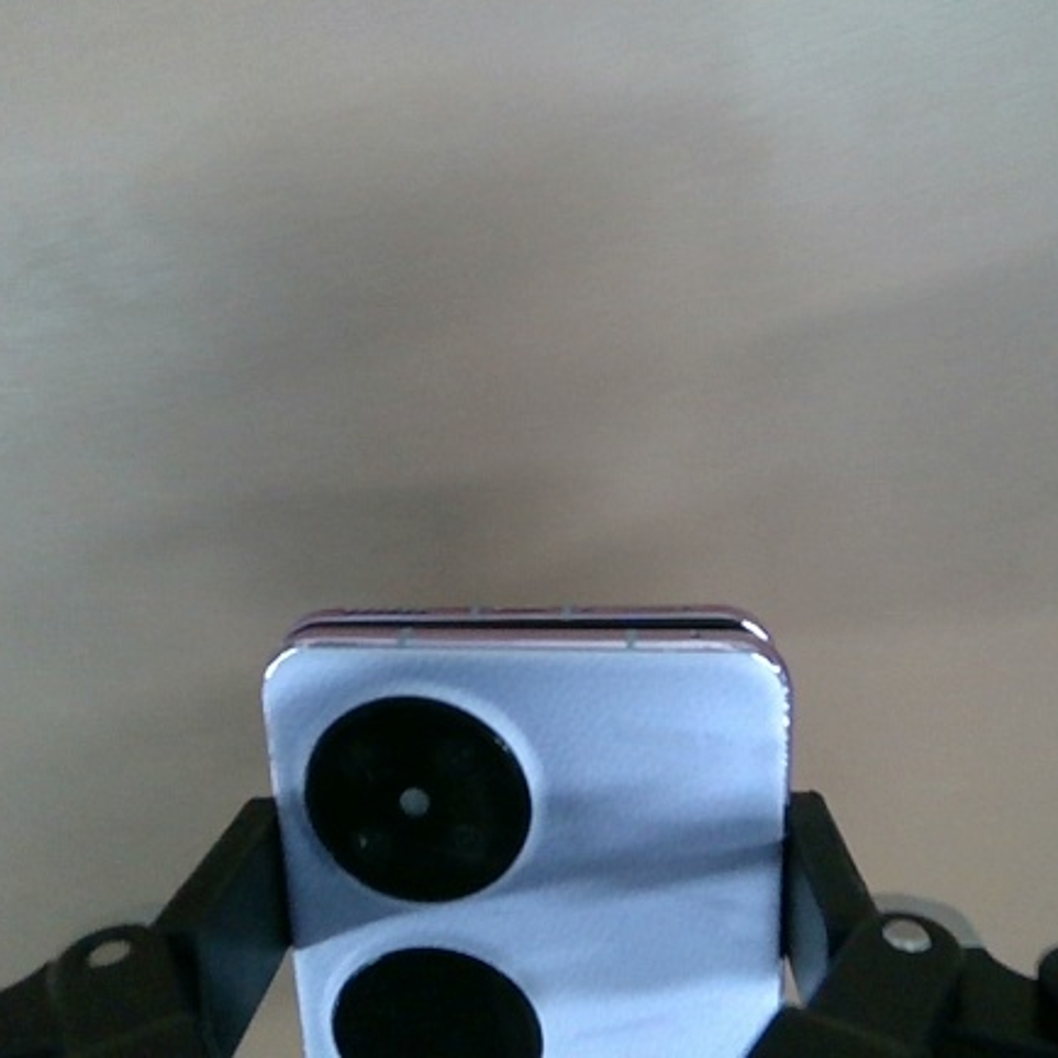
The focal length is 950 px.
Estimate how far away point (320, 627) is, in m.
0.140
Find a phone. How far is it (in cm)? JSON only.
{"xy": [535, 800], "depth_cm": 13.6}
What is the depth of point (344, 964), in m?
0.143
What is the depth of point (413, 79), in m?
0.227
